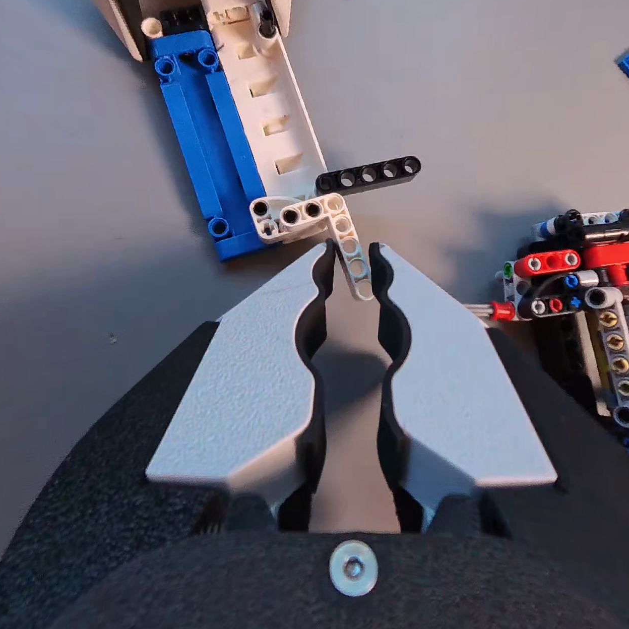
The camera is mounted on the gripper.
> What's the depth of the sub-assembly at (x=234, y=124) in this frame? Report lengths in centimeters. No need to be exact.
15 centimeters.
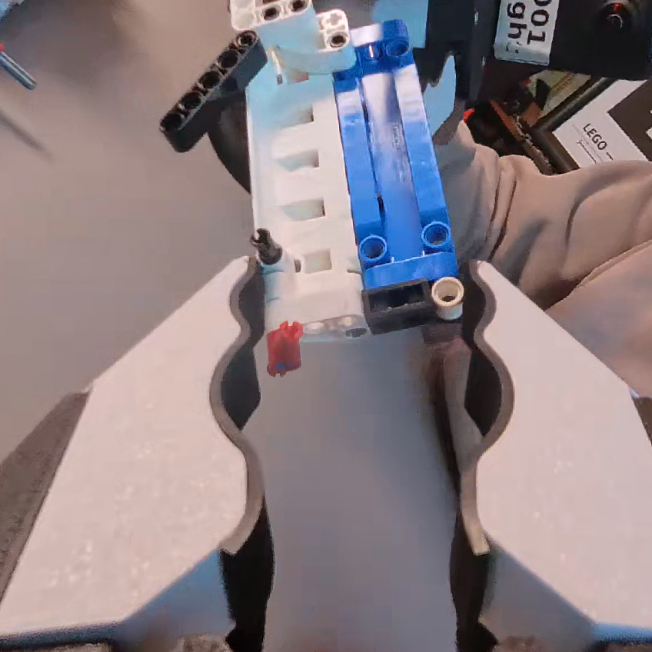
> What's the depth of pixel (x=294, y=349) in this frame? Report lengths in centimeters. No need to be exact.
14 centimeters.
